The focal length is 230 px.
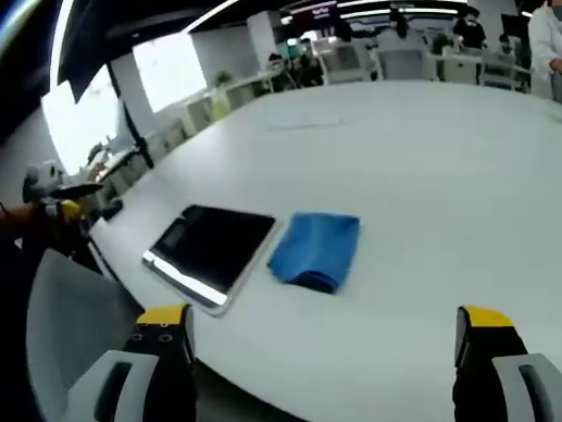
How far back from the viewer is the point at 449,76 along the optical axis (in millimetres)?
1732

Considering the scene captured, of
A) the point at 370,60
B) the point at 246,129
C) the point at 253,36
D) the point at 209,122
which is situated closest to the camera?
the point at 246,129

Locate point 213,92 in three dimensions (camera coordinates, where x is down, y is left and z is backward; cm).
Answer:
(-216.9, 132.6, -376.4)

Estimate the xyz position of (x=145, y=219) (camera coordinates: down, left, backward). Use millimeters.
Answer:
(22, 337, -494)

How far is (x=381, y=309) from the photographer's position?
7.28 inches

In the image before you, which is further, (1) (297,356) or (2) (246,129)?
(2) (246,129)

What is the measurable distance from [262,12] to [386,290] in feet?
24.40

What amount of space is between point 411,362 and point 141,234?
52.1 cm

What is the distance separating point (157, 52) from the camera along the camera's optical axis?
3.77 meters

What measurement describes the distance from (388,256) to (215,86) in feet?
16.48

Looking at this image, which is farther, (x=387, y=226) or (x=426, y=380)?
(x=387, y=226)

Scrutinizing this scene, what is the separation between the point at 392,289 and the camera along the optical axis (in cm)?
19.5

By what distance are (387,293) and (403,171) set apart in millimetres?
221

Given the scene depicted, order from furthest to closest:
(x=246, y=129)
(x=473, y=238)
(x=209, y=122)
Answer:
(x=209, y=122) → (x=246, y=129) → (x=473, y=238)

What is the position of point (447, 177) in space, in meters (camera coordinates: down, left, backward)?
(-0.051, -0.254, -0.284)

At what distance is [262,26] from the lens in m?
5.12

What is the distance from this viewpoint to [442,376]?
0.11m

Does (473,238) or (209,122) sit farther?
(209,122)

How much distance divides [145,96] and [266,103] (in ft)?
14.83

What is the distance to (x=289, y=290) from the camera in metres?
0.24

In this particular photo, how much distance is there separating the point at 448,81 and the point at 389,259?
279.9cm

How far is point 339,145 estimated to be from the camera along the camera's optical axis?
1.530 ft

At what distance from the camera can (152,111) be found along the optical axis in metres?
4.12
